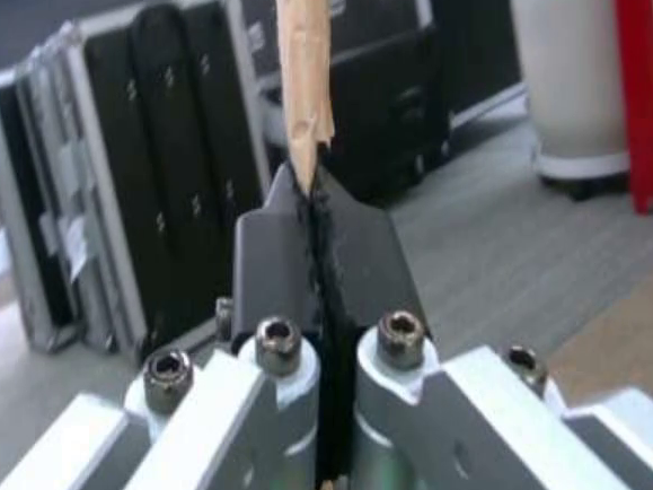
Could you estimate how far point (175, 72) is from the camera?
1282 mm, roughly.
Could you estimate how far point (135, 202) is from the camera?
1248 mm, roughly.
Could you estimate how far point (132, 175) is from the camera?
1239 mm, roughly.
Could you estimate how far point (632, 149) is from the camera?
1360 mm, roughly.
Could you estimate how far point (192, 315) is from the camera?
1346 mm, roughly.
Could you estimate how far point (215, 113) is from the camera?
1349 mm, roughly.
